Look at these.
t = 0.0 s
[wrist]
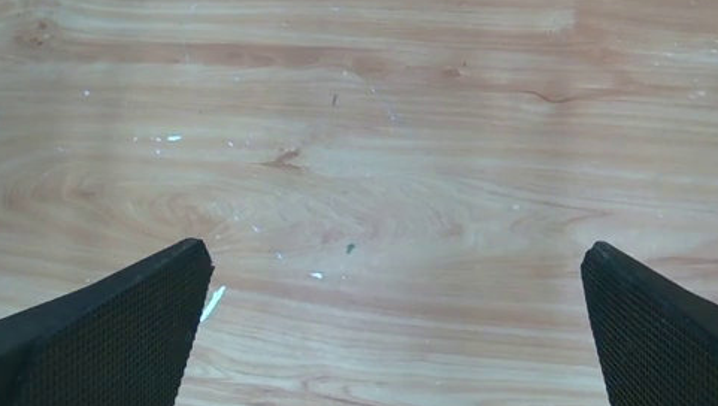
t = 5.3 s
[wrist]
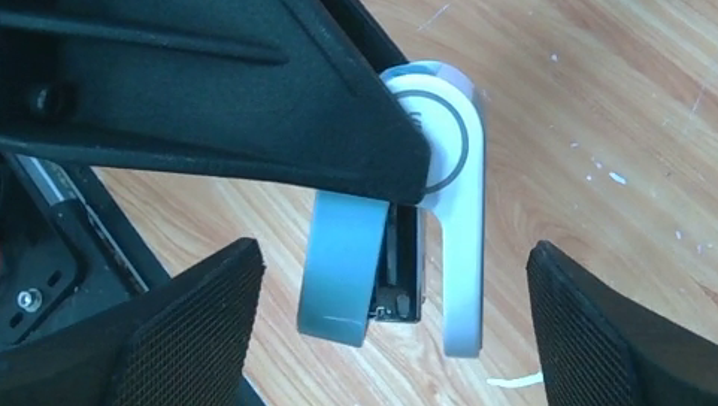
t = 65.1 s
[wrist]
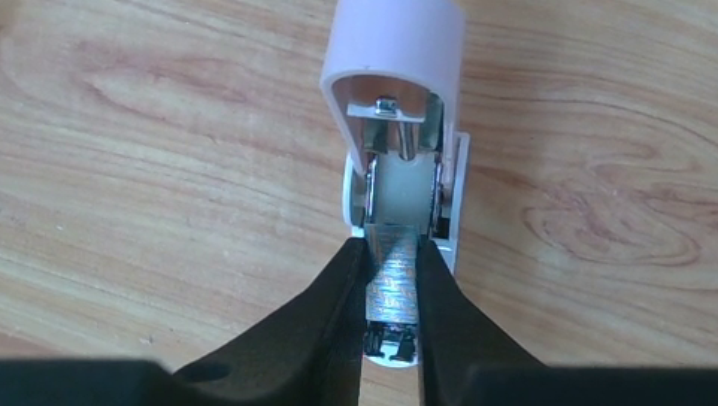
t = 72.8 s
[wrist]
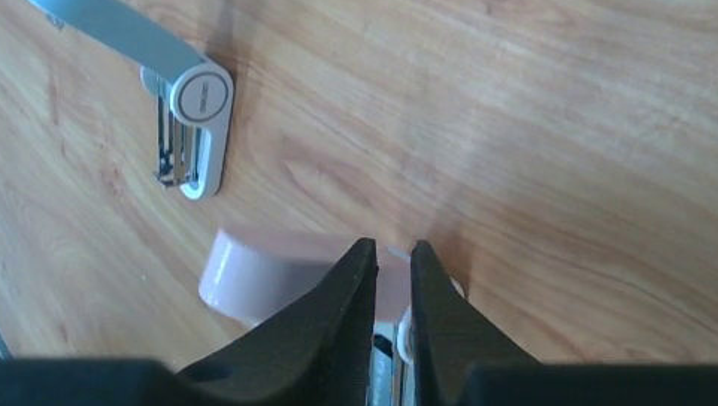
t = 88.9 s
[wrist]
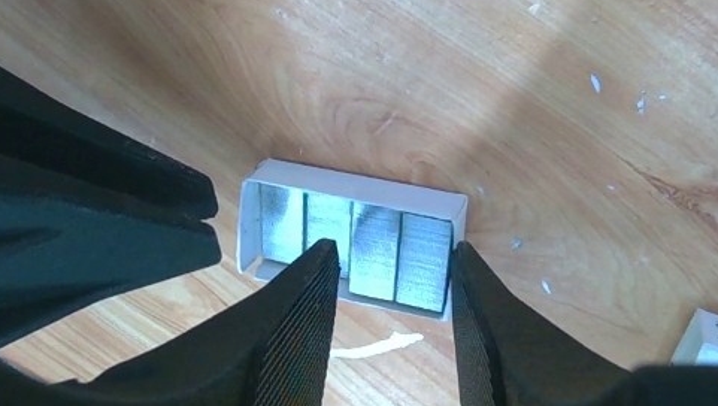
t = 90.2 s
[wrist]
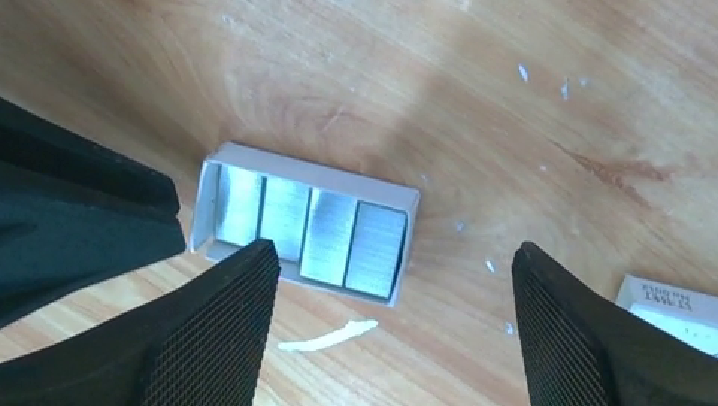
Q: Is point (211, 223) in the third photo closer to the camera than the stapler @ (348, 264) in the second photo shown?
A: No
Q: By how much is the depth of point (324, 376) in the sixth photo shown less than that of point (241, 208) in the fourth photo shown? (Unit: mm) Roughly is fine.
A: 64 mm
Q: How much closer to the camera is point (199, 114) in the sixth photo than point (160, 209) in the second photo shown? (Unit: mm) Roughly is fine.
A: 217 mm
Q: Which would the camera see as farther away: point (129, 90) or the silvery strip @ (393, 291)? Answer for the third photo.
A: Point (129, 90)
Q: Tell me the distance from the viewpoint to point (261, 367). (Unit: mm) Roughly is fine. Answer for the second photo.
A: 355 mm
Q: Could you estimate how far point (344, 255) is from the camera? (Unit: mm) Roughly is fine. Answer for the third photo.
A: 134 mm
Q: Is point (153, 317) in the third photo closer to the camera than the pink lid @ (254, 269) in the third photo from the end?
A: No
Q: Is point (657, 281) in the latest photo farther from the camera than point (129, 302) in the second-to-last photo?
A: No
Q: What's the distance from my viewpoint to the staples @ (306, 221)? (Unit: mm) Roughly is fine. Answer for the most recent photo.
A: 173 mm
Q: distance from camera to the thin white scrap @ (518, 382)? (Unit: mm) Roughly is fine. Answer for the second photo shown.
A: 305 mm
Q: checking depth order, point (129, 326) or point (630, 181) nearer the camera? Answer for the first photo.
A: Point (129, 326)
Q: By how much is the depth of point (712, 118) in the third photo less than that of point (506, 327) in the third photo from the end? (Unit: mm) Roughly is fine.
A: 28 mm
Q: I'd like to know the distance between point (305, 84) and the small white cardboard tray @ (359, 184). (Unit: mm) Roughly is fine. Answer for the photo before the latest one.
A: 28 mm
